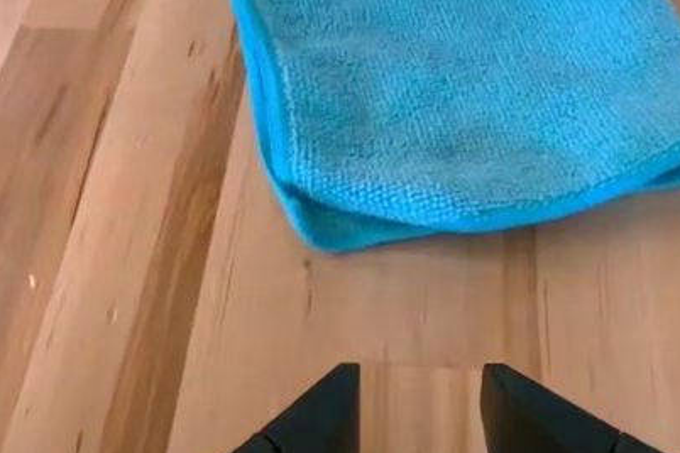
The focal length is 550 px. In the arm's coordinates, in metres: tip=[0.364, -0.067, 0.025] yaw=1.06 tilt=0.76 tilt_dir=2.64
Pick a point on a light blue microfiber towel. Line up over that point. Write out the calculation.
Light blue microfiber towel: pixel (486, 105)
Spot straight below the gripper: (420, 424)
Gap right in the image ≈ 0.023 m
Gap up in the image ≈ 0.096 m
Image right, in the arm's axes = (cos(yaw), sin(yaw)) = (cos(1.06), sin(1.06)) = (0.489, 0.872)
Image up, in the arm's axes = (-sin(yaw), cos(yaw)) = (-0.872, 0.489)
Move = gap right · image right + gap up · image up = 0.023 · (0.489, 0.872) + 0.096 · (-0.872, 0.489) = (-0.072, 0.067) m
New position = tip + move = (0.364, -0.067) + (-0.072, 0.067) = (0.292, 0.000) m
Distance to move = √((-0.072)² + 0.067²) = 0.098 m
Lined up before moving (within 0.02 m)? 0.098 ≥ 0.02, so no
